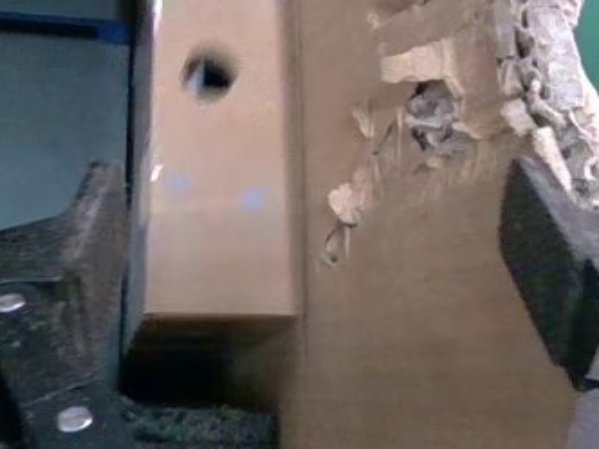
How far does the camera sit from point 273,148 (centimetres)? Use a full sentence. Measured from the camera, point 273,148 is 31.6 cm away.
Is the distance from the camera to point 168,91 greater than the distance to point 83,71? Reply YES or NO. NO
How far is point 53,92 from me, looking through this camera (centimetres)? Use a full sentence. Point 53,92 sits 38.8 cm from the camera.
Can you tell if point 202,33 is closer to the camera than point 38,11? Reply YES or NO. YES
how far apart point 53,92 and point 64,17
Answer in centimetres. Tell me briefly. Straight-line distance, point 53,92 to point 64,17: 3.9 cm.
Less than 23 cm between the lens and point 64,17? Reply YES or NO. NO
